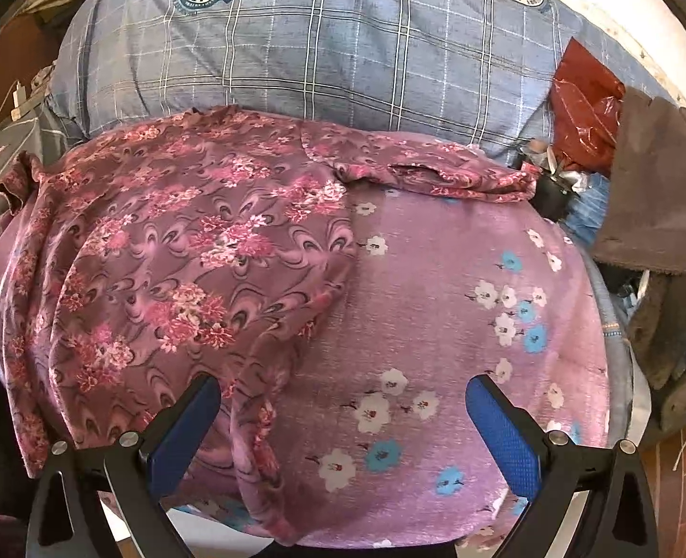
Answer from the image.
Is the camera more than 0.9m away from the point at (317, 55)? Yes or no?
no
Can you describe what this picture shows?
A two-fingered gripper is held in front of a pile of fabrics, with floral cloths in pink and mauve lying in front of a blue checked one.
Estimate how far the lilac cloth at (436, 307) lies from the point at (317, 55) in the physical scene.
roughly 0.442m
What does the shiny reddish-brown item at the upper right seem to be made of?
Thin plastic, by the look of it.
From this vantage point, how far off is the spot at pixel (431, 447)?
roughly 0.159m
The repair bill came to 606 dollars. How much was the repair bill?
The repair bill was 606 dollars.
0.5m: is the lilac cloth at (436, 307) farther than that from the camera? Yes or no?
no
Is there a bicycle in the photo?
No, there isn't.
